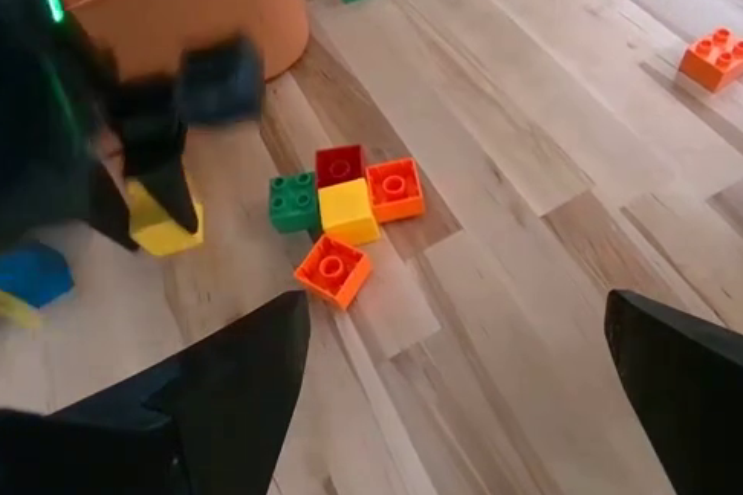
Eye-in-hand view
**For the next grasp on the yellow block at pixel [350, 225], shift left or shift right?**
Left.

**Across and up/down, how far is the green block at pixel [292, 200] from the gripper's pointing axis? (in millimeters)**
Left 90 millimeters, then down 42 millimeters.

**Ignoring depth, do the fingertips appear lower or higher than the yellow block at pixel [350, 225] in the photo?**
Lower.

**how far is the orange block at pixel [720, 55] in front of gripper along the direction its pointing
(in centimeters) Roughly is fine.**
About 25 centimeters.

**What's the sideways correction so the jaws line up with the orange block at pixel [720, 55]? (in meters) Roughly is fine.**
Right 0.19 meters.

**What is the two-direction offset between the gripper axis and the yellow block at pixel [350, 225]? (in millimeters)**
Left 50 millimeters, then down 48 millimeters.

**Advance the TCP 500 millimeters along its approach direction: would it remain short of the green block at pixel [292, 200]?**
No.

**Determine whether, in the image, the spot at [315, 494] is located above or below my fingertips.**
Below.

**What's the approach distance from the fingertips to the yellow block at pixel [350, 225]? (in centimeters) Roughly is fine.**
About 18 centimeters.

